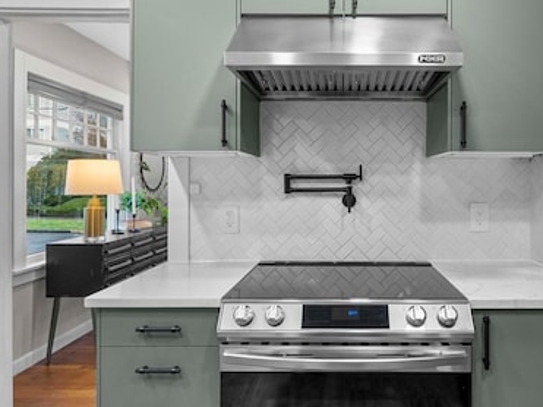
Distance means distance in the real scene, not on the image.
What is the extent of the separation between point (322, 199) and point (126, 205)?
2845mm

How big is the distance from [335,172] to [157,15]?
3.27ft

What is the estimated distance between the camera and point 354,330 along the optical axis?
1.79 m

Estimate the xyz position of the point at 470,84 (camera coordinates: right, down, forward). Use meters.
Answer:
(0.77, -0.46, 2.09)

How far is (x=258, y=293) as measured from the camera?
1945 mm

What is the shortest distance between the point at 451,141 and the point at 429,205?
48 centimetres

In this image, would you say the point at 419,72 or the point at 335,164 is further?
the point at 335,164

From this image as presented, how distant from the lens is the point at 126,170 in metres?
5.80

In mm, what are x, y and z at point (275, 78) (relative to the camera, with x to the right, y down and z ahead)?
(21, -503, 2257)

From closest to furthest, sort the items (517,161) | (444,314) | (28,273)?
(444,314), (517,161), (28,273)

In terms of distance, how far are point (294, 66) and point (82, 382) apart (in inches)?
109

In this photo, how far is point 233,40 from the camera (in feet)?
6.72

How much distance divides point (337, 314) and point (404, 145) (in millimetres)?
1014

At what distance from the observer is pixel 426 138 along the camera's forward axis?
248 cm

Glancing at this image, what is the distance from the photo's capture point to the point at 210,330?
75.2 inches

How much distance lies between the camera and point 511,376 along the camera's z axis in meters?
1.80

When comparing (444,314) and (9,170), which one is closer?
(444,314)

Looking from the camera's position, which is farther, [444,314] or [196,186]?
[196,186]

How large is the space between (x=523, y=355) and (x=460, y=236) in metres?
0.79

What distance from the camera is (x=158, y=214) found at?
6.09 meters

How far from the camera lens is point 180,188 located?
2.64 metres

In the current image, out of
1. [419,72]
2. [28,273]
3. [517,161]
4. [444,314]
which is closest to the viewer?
[444,314]

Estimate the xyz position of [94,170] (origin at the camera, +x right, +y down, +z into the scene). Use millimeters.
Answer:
(-1288, -247, 4309)
